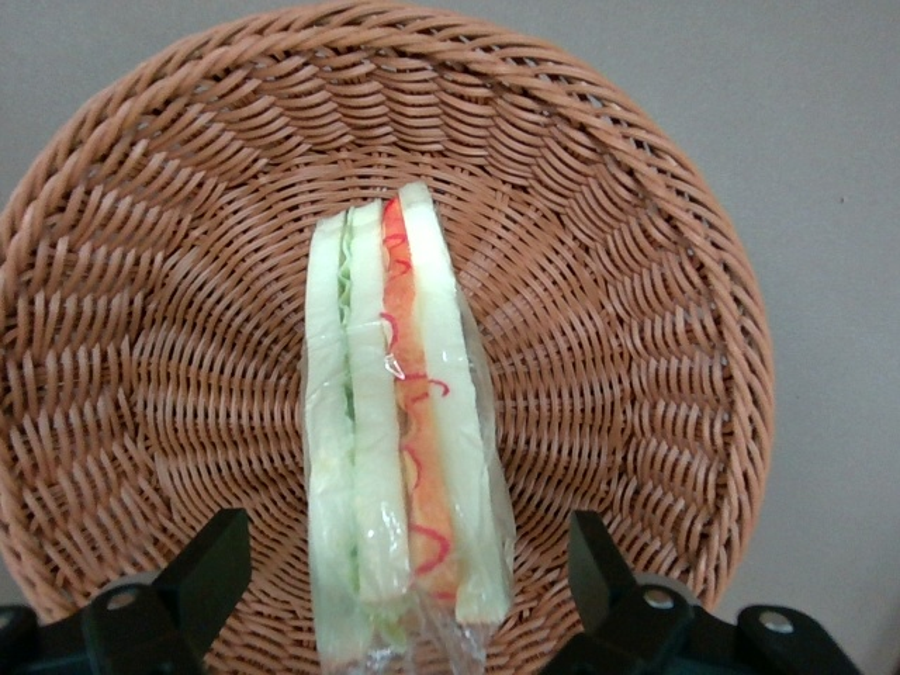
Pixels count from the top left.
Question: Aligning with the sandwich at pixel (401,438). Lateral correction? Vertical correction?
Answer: 2 mm left, then 31 mm up

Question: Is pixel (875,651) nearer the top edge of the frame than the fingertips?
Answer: no

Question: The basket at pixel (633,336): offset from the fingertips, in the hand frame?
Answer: 88 mm right, then 44 mm up, then 72 mm forward

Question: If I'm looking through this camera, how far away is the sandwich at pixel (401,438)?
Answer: approximately 143 mm

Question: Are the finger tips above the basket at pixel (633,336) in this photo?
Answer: no

